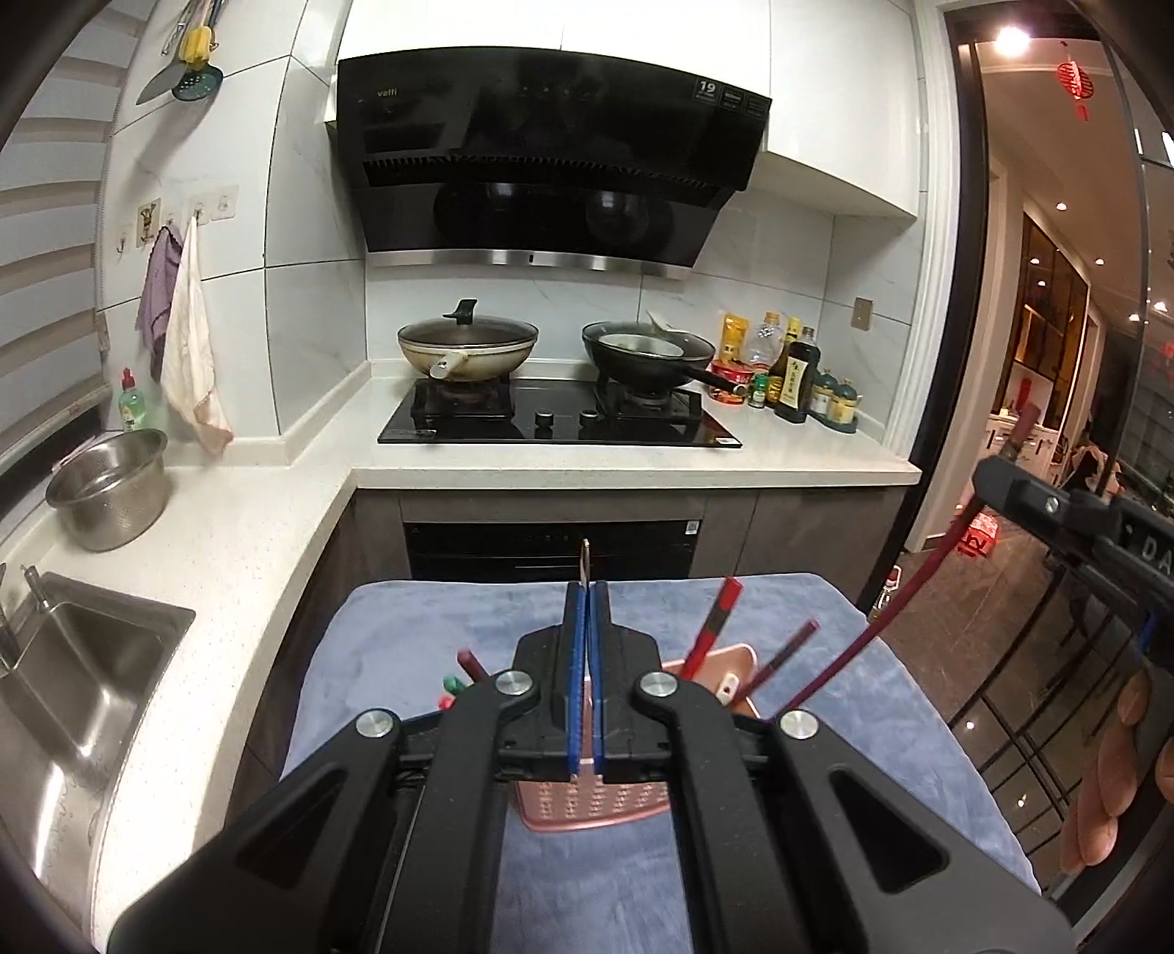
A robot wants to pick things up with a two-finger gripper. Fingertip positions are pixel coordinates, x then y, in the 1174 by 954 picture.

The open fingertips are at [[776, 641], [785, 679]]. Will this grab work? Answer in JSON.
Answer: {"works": true}

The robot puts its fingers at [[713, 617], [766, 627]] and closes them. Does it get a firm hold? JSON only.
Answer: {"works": false, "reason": "misses"}

